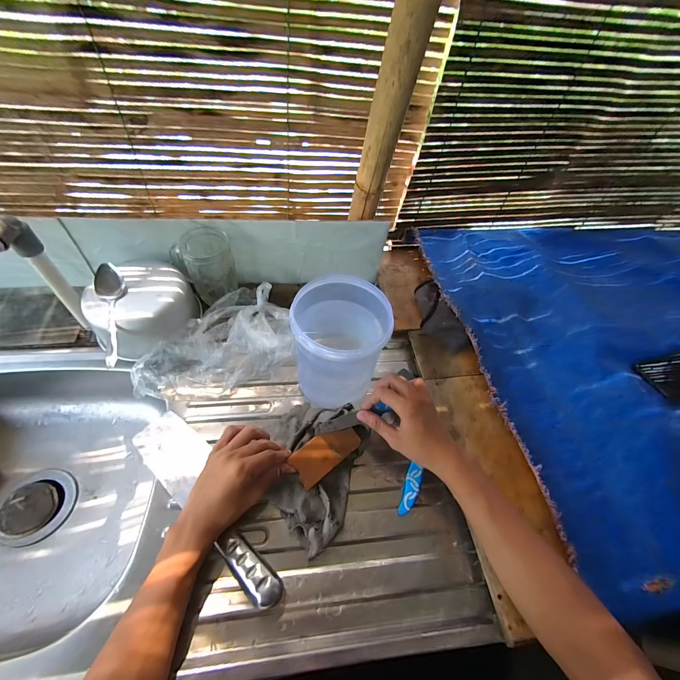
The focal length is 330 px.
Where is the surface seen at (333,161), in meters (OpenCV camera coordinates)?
(-0.012, -0.328, 0.603)

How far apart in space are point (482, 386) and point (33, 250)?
0.660 metres

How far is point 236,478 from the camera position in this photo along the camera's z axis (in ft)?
1.207

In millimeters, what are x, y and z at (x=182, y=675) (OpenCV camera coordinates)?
(-157, 333, 325)

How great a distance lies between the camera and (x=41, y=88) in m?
0.484

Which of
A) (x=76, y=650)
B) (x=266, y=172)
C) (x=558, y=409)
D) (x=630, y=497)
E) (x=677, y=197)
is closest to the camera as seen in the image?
(x=76, y=650)

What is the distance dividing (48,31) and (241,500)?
66.5cm

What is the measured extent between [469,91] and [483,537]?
639 mm

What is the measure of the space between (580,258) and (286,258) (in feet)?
2.092

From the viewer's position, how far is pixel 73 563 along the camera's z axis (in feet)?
1.520

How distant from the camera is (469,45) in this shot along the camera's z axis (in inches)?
18.64

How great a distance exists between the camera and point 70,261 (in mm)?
559

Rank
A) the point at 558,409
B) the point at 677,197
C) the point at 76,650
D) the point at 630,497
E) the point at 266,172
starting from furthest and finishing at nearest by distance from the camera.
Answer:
the point at 677,197, the point at 266,172, the point at 558,409, the point at 630,497, the point at 76,650

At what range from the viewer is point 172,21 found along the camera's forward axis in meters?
0.441

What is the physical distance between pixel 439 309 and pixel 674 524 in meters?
0.425

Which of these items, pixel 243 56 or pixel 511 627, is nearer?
pixel 511 627

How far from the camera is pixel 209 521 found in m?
0.365

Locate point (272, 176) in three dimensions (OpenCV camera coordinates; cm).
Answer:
(-12.9, -31.0, 62.3)

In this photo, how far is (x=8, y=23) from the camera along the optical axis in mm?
430

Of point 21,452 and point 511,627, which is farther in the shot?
point 21,452

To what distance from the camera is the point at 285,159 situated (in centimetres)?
59.6

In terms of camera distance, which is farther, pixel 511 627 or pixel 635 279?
pixel 635 279

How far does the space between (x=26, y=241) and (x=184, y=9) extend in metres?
0.365
